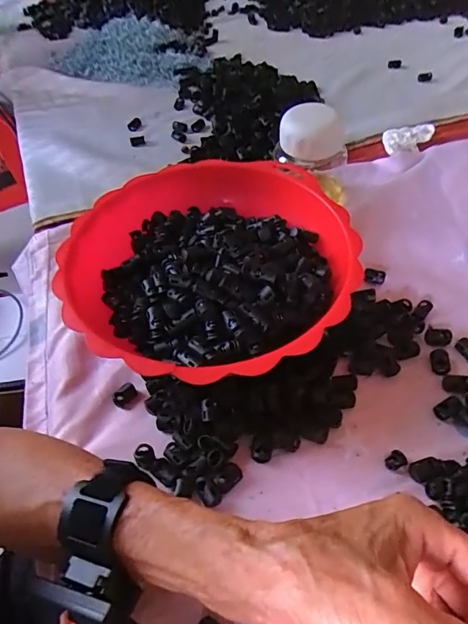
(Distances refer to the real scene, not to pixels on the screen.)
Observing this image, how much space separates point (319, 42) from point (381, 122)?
0.262m

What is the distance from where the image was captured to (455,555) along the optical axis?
0.200 meters

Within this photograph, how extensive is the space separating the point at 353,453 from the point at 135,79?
63.6 cm

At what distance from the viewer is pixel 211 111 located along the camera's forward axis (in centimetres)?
62.1

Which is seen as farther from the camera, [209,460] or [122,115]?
[122,115]

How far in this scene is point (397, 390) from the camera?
0.354 m

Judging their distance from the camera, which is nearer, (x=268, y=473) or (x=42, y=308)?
(x=268, y=473)

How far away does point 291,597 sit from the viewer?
18.3 cm

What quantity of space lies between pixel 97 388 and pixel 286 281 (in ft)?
0.588

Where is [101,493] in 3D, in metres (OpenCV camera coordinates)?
(-0.074, 0.100, 0.247)

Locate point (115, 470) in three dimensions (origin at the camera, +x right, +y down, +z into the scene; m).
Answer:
(-0.069, 0.092, 0.258)

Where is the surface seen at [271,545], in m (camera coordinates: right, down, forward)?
(0.016, 0.103, 0.196)

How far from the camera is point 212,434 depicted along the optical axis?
0.326 m

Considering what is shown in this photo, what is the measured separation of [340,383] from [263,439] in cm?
7.8

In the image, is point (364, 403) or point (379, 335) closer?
point (364, 403)

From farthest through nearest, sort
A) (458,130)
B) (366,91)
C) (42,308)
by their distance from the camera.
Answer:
1. (366,91)
2. (458,130)
3. (42,308)

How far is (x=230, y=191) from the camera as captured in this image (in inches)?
17.26

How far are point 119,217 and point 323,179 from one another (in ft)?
0.777

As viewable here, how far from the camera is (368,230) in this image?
0.469 meters

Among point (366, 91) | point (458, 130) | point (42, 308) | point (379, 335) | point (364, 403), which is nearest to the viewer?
point (364, 403)

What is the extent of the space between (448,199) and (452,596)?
0.404 m

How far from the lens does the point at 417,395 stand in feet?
1.151

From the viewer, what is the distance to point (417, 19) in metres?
0.836
